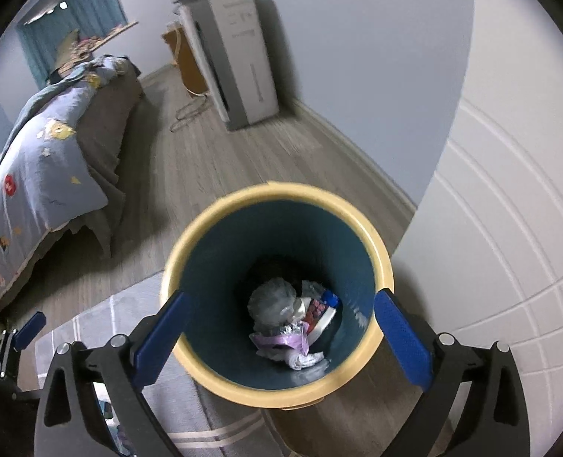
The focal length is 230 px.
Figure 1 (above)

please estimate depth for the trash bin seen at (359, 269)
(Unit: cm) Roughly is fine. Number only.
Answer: 28
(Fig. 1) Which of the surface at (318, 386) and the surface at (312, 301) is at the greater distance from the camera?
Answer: surface at (312, 301)
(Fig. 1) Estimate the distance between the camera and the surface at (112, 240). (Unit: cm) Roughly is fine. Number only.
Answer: 67
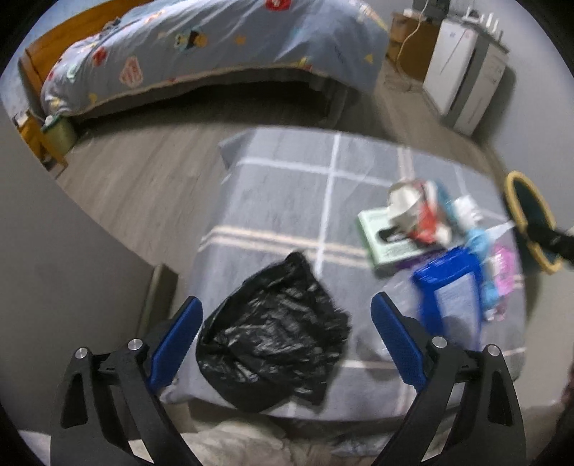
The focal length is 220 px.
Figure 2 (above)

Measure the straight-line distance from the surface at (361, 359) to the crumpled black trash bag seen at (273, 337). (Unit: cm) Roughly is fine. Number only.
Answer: 10
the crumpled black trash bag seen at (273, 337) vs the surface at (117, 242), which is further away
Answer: surface at (117, 242)
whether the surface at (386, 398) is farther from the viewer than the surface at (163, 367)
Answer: Yes
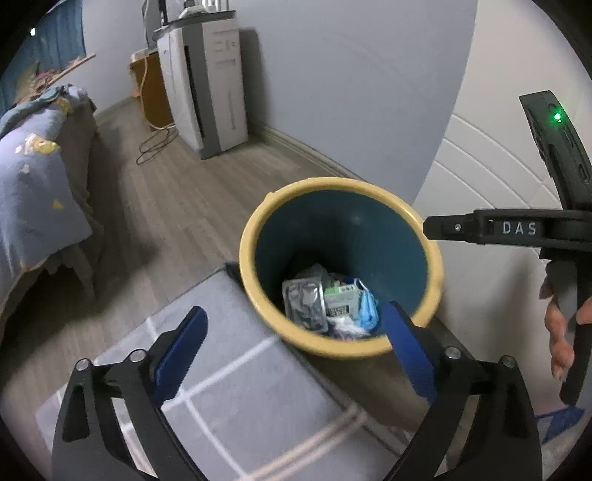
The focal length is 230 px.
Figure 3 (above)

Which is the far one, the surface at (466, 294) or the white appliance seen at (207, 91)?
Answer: white appliance seen at (207, 91)
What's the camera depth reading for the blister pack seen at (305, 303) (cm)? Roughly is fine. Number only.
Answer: 37
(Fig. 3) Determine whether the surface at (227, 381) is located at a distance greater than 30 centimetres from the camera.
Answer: No
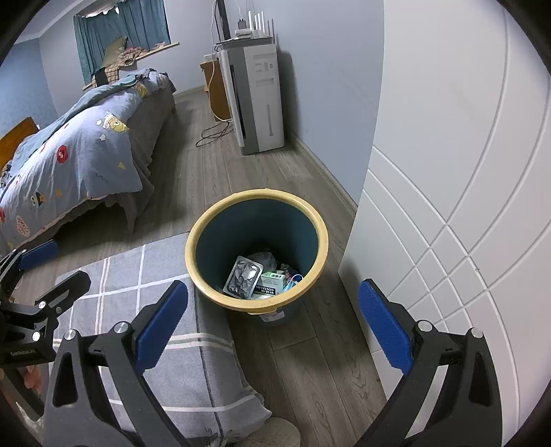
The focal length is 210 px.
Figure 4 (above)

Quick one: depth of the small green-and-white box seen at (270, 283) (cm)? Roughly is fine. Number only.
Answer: 48
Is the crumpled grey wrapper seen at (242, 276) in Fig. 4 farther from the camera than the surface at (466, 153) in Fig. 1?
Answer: Yes
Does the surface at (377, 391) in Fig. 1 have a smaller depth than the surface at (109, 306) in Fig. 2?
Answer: No
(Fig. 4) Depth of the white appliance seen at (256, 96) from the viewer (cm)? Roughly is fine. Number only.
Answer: 85
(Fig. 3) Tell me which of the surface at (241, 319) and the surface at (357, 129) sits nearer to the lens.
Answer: surface at (241, 319)
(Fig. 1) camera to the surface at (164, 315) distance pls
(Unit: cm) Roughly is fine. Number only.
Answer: 8
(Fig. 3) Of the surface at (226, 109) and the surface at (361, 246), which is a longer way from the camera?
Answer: surface at (226, 109)
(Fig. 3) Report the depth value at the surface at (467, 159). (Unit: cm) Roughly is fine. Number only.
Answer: 25
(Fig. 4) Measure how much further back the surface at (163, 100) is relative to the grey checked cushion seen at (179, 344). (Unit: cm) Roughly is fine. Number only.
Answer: 113
